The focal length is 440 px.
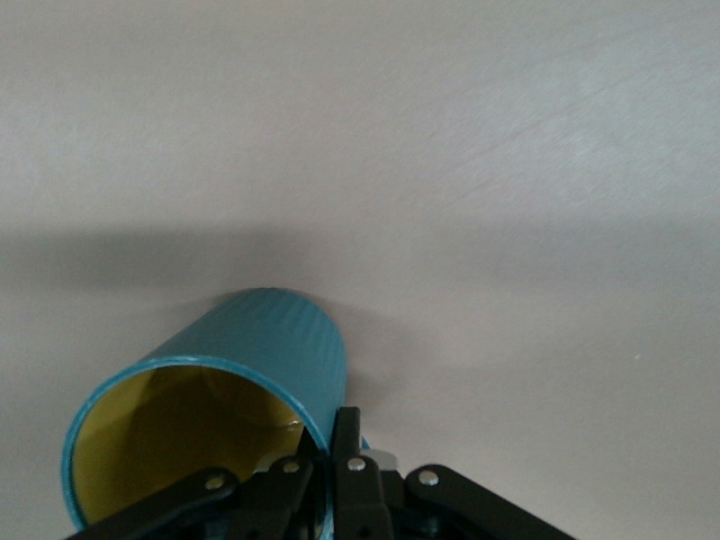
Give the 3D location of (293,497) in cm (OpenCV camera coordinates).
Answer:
(-1.6, 5.3, 10.2)

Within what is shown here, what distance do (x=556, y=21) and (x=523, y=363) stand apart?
15.7 centimetres

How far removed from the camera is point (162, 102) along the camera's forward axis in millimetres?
194

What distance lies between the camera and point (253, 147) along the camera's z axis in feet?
0.646

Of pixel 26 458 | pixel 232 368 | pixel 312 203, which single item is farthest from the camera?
pixel 26 458

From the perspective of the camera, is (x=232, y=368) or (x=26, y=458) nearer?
(x=232, y=368)

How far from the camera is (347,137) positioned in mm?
198

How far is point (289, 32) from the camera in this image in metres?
0.189

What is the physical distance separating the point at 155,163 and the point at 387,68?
0.114 m

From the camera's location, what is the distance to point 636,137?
0.195 metres

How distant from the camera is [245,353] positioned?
5.26 inches

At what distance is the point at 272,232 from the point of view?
204 millimetres

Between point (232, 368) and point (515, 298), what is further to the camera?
point (515, 298)

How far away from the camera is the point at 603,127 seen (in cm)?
19.5

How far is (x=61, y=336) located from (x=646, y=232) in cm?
28.7

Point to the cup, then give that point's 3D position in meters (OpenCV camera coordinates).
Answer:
(213, 399), at (-0.071, 0.061, 0.207)

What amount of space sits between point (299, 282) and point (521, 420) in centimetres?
13.1

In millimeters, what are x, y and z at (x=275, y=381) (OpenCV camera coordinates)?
(-26, 32, 126)
